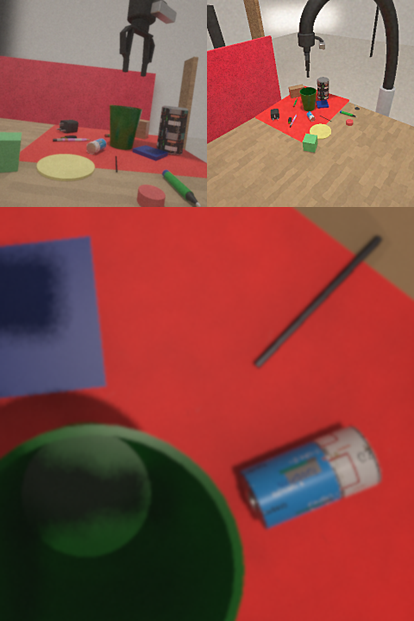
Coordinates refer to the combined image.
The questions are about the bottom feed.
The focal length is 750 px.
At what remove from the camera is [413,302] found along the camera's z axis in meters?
0.34

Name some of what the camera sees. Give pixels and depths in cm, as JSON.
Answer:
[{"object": "battery", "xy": [311, 476], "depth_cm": 31.3}, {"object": "tile", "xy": [22, 318], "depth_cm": 30.0}, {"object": "cup", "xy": [95, 569], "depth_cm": 31.0}]

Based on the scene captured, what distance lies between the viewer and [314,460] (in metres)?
0.32

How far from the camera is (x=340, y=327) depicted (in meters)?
0.33

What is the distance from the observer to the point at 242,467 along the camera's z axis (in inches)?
13.14

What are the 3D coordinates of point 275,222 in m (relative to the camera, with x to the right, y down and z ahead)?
(0.028, -0.081, 0.324)

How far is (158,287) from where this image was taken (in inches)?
12.52

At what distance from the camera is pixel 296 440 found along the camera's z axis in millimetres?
337

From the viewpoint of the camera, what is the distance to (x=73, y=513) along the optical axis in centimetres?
31.9

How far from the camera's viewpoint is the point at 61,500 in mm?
317
